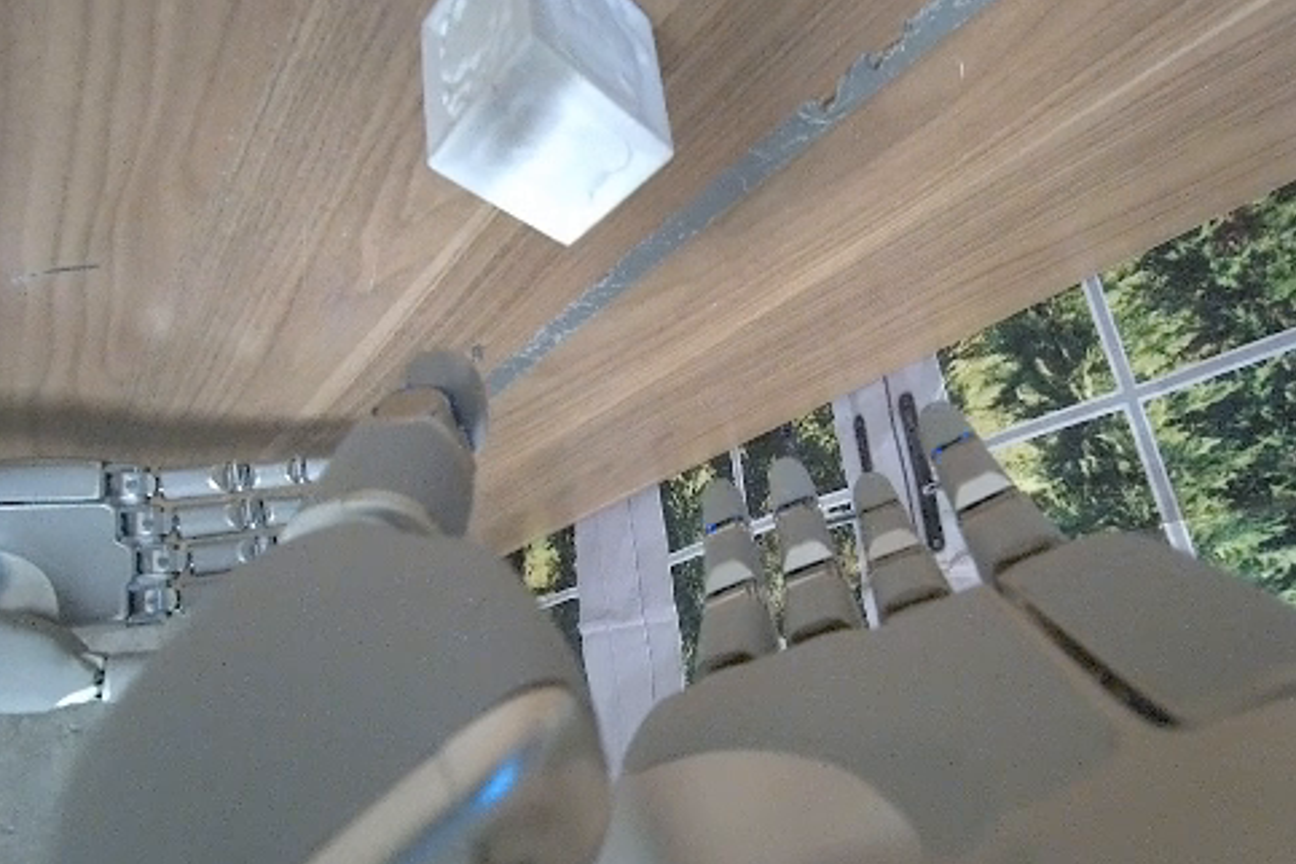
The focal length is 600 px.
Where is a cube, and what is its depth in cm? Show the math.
Position in the image: (548, 130)
Opposite edges: (425, 115), (666, 115)
Span in the image = 666 - 425 = 241 px
Physical span ≈ 7.3 cm
Distance = focal length * physical span / span in the image = 600 * 7.3 / 241 = 18.2 cm
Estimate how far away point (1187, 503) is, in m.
0.371
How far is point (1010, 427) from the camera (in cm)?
44.3
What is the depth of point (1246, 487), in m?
0.355
